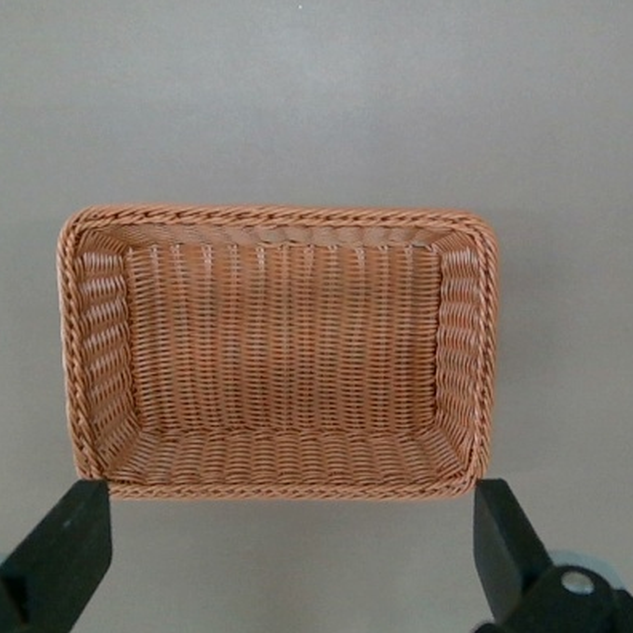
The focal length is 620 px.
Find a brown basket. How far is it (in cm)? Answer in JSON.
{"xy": [261, 352], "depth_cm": 55.4}
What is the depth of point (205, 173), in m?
0.528
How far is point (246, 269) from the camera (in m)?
0.539
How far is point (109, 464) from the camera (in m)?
0.529
